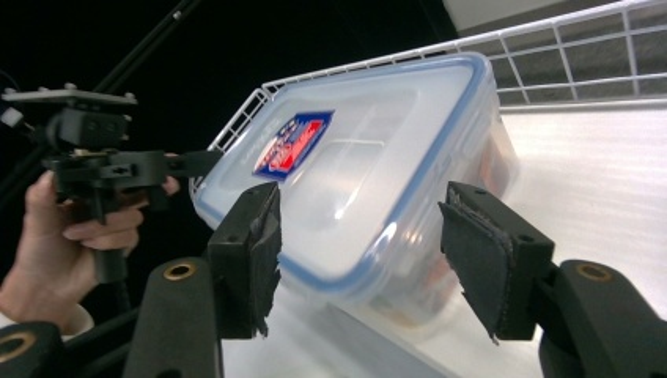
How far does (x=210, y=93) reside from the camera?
3.764 ft

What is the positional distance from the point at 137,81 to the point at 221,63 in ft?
0.867

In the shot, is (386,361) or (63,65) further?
(63,65)

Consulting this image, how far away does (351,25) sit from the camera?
1.375 metres

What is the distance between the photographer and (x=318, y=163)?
0.189 metres

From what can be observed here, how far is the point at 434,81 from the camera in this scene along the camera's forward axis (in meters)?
0.169

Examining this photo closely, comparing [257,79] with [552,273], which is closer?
[552,273]

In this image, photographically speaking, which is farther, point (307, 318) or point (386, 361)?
point (307, 318)

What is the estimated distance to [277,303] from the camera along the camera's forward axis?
54.2 cm

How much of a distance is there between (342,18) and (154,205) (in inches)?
50.37

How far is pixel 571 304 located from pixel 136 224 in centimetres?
34.2

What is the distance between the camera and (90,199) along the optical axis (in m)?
0.269

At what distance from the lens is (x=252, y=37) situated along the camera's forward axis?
3.899 ft

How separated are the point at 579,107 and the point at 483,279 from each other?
169mm

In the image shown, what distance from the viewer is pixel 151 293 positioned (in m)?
0.061

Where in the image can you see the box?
[354, 181]

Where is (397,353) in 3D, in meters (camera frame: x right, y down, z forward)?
(0.071, 0.181, 0.374)

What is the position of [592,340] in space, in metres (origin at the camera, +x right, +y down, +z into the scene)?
(0.041, 0.024, 0.053)
